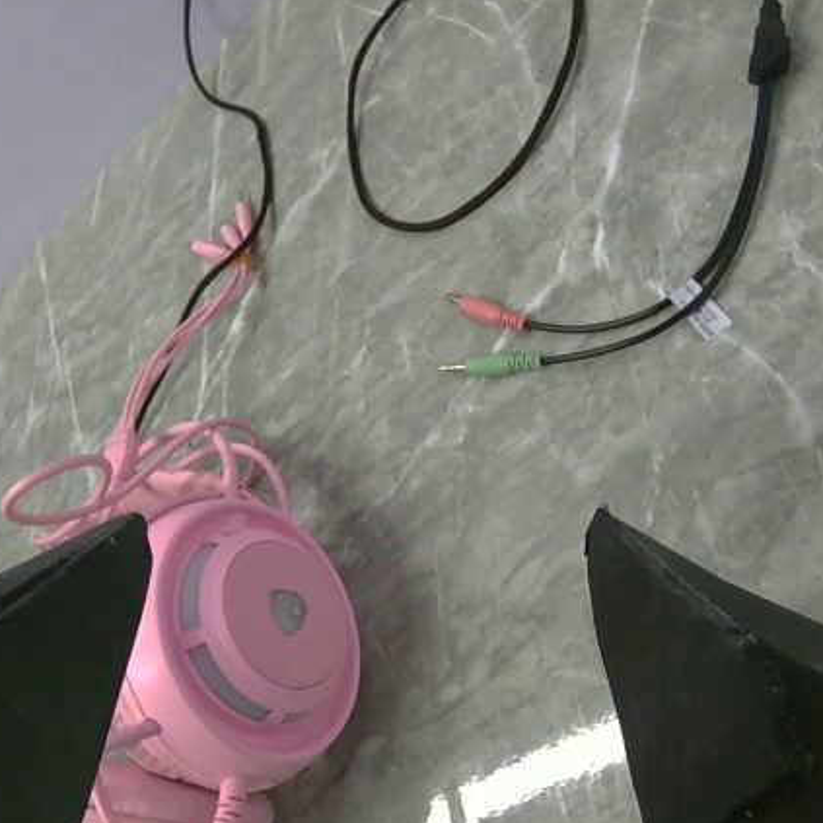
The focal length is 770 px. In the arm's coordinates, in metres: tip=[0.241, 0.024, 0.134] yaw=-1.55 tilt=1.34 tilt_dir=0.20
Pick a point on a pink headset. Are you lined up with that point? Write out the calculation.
Pink headset: pixel (240, 687)
Where the gripper would land if lowered vertically: (633, 626)
Error right in the picture ≈ -0.100 m
Error up in the picture ≈ -0.019 m
Picture right, in the arm's axes = (cos(yaw), sin(yaw)) = (cos(-1.55), sin(-1.55)) = (0.021, -1.000)
Picture up, in the arm's axes = (-sin(yaw), cos(yaw)) = (1.000, 0.021)
Move = error right · picture right + error up · picture up = -0.100 · (0.021, -1.000) + (-0.019) · (1.000, 0.021) = (-0.021, 0.100) m
Goal = tip + move = (0.241, 0.024) + (-0.021, 0.100) = (0.220, 0.124) m
Distance to move = √((-0.021)² + 0.100²) = 0.102 m
Lined up (within 0.02 m)? 0.102 ≥ 0.02, so no
